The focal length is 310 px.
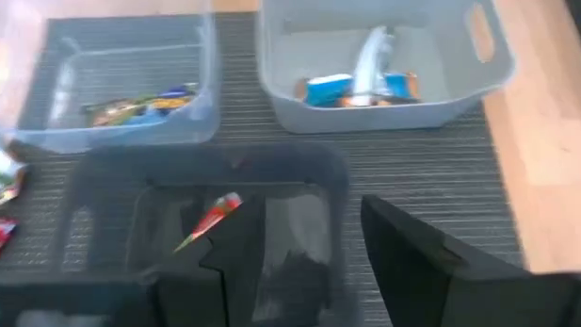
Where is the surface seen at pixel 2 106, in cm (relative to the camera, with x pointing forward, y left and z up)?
(32.0, 30.6, 6.0)

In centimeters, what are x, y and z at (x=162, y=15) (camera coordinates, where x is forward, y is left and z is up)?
(35.2, 14.9, 17.2)

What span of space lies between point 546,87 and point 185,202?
1.227 feet

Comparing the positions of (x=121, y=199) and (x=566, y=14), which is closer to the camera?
(x=121, y=199)

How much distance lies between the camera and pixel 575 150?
283 mm

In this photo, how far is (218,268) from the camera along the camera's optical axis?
60 millimetres

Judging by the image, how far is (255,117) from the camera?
1.003ft

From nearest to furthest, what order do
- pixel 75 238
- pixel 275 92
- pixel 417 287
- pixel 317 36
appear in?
pixel 417 287 → pixel 275 92 → pixel 75 238 → pixel 317 36

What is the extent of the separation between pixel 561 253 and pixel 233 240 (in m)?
0.307

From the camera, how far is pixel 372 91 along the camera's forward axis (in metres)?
0.256

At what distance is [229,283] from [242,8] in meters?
0.361

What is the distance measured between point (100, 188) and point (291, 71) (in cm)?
21.9

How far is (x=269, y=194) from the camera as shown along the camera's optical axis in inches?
11.04

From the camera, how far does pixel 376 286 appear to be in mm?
251

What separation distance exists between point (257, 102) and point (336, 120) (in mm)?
92

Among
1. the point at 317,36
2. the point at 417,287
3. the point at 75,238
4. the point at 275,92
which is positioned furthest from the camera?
the point at 317,36

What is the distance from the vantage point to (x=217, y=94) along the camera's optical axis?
0.308 m

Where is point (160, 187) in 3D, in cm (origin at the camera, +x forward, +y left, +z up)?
(28.6, 12.2, -2.2)

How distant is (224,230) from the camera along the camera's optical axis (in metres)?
0.077

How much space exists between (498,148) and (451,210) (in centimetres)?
8.1

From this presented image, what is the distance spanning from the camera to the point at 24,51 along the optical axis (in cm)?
34.4

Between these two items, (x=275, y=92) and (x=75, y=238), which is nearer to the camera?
(x=275, y=92)

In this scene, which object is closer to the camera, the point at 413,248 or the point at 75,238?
the point at 413,248
